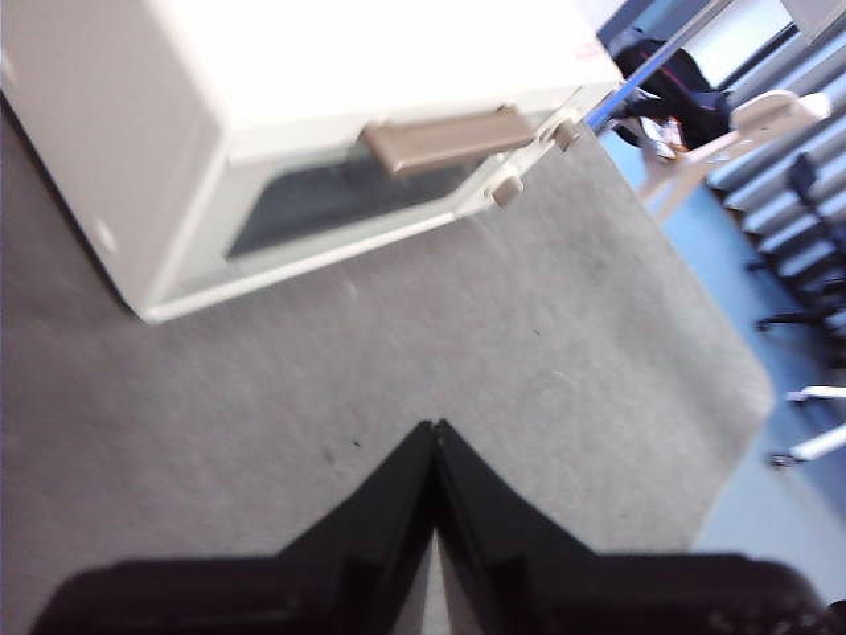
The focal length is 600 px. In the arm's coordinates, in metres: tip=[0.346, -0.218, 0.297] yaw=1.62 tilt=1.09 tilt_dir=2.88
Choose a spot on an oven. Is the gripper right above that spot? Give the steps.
Oven: pixel (329, 80)
Spot straight below the gripper: below the image
Gap right in the image ~ -0.021 m
Gap up in the image ~ 0.205 m
Image right, in the arm's axes = (cos(yaw), sin(yaw)) = (cos(1.62), sin(1.62)) = (-0.049, 0.999)
Image up, in the arm's axes = (-sin(yaw), cos(yaw)) = (-0.999, -0.049)
Move = gap right * image right + gap up * image up = -0.021 * (-0.049, 0.999) + 0.205 * (-0.999, -0.049) = (-0.204, -0.031) m
Goal = tip + move = (0.346, -0.218) + (-0.204, -0.031) = (0.142, -0.249) m
Length of the move = sqrt((-0.204)**2 + (-0.031)**2) = 0.206 m
Lined up (within 0.02 m)? 0.206 >= 0.02, so no
